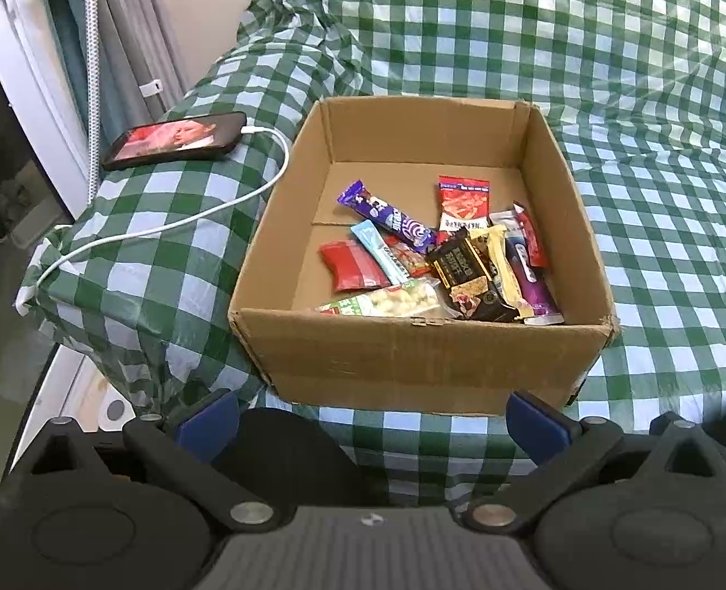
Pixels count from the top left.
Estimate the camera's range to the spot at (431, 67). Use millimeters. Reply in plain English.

Relative to the camera, the spot at (431, 67) sits at a depth of 673 millimeters.

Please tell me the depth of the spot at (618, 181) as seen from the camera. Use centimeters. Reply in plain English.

The range from the camera to the spot at (618, 181) is 53.3 centimeters.

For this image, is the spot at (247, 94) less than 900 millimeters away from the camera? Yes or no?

Yes

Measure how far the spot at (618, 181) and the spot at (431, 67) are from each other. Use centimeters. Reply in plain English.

The 3D distance between the spot at (618, 181) and the spot at (431, 67) comes to 39.2 centimeters.

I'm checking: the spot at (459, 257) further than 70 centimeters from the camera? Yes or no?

No

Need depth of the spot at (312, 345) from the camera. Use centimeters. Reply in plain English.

The camera sees the spot at (312, 345) at a depth of 29.9 centimeters.

